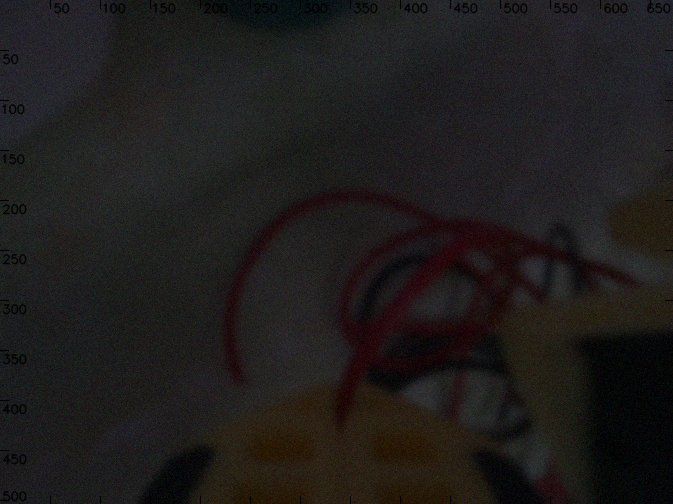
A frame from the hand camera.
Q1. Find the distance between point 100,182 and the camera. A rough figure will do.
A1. 5in

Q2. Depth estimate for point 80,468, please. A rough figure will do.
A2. 4in

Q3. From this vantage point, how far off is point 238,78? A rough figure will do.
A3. 6in

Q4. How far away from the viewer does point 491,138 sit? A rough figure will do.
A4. 8in

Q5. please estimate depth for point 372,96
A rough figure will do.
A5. 7in

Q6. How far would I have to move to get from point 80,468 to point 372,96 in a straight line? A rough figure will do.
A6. 6in

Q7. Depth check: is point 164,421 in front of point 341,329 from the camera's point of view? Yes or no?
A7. Yes

